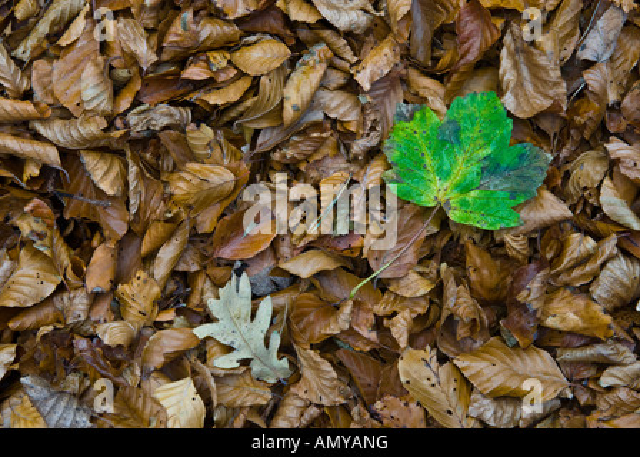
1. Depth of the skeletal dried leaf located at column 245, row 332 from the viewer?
20.6 in from the camera.
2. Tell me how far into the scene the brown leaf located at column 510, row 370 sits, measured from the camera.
20.1 in from the camera.
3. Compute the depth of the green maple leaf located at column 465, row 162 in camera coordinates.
Depth: 20.5 in.
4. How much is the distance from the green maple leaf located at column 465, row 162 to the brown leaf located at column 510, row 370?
About 5.8 in, straight-line.
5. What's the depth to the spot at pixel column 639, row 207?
About 20.7 in.
